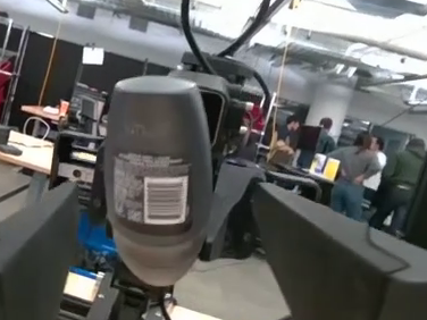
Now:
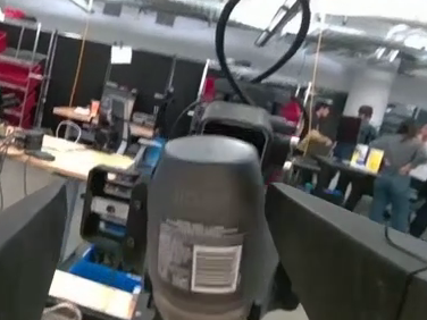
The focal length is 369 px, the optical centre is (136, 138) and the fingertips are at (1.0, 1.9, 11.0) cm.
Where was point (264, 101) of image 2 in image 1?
[226, 74]
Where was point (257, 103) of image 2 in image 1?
[218, 73]
